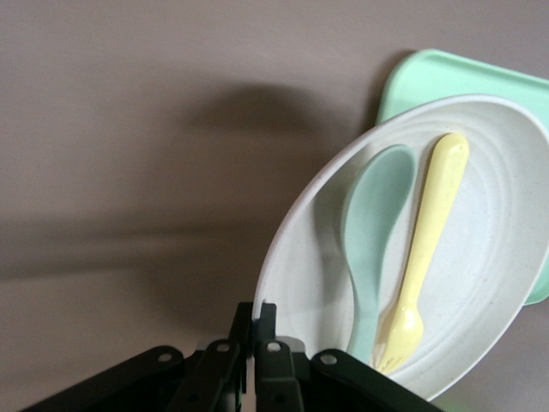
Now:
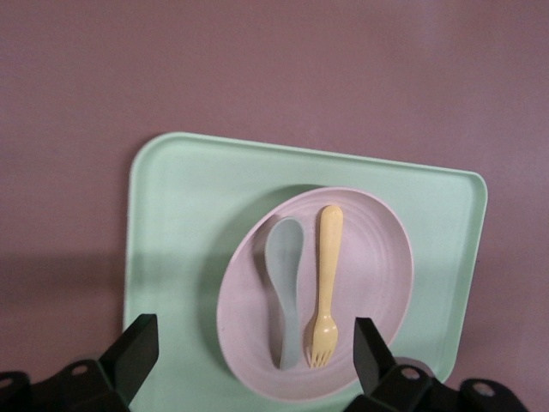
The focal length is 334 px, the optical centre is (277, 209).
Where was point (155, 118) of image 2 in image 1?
[407, 35]
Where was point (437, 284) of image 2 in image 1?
out of view
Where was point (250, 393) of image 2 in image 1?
hidden
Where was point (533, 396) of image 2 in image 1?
out of view
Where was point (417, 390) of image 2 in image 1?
on the gripper
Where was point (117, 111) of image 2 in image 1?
[381, 26]
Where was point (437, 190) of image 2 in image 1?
out of view
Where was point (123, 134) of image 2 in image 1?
[380, 50]
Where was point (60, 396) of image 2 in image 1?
on the gripper
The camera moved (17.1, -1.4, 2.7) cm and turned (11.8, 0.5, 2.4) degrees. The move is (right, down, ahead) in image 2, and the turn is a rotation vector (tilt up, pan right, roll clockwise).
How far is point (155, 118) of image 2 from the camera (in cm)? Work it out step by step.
Match in image 1: (407, 35)
Lens distortion: small
With the camera's turn undone = (407, 35) rotated by (-11.8, -0.5, -2.4) degrees = (388, 111)
Shift in x = 388 - 155 = 233 px
Pixels from centre = 388 - 277 = 111 px
Depth = (focal length · move right - pixels from centre · move ahead) / shift = (334 · 17.1 - 111 · 2.7) / 233 = (5711.4 - 299.7) / 233 = 5411.7 / 233 = 23.2 cm
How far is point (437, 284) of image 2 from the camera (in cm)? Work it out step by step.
Match in image 1: out of view, so can't triangulate
Estimated depth ≈ 37.9 cm
